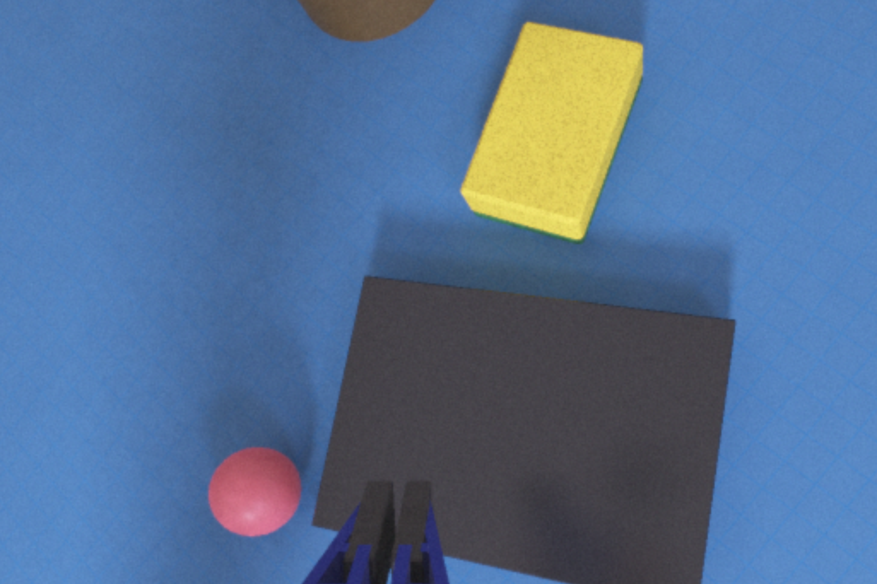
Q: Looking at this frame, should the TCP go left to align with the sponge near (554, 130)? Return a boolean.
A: false
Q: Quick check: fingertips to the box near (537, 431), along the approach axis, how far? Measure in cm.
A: 10.3 cm
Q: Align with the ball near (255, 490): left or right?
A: left
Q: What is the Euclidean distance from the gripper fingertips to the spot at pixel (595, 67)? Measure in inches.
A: 8.6 in
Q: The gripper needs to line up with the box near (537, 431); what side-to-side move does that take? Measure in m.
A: 0.044 m right
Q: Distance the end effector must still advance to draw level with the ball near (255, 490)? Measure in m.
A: 0.099 m
